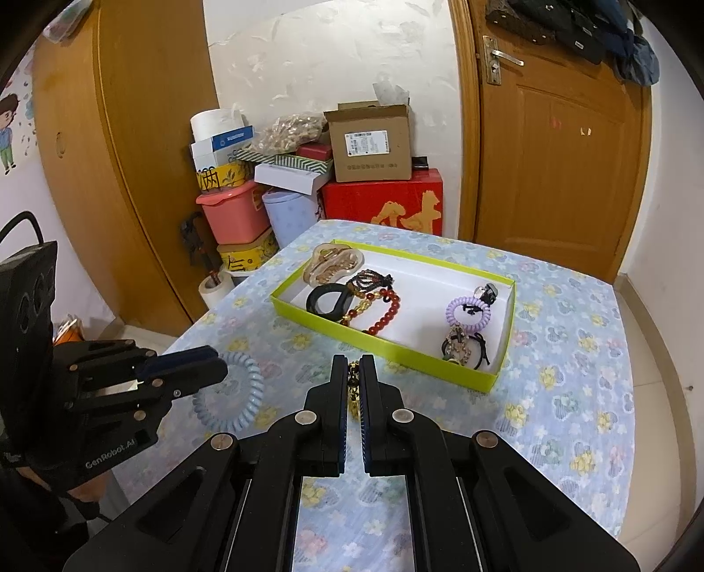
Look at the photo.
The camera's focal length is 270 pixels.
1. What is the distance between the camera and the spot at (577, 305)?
28.6cm
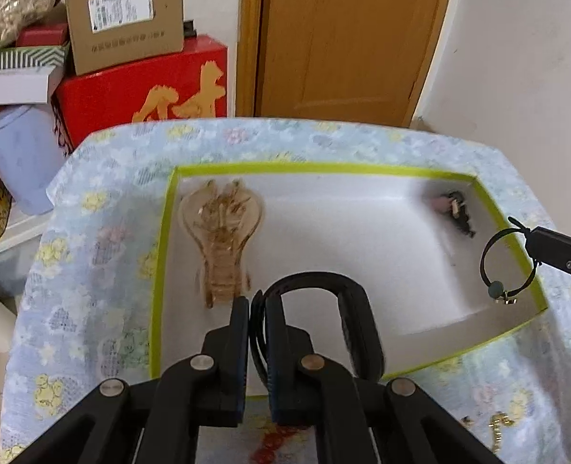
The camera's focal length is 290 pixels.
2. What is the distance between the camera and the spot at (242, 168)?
20.5cm
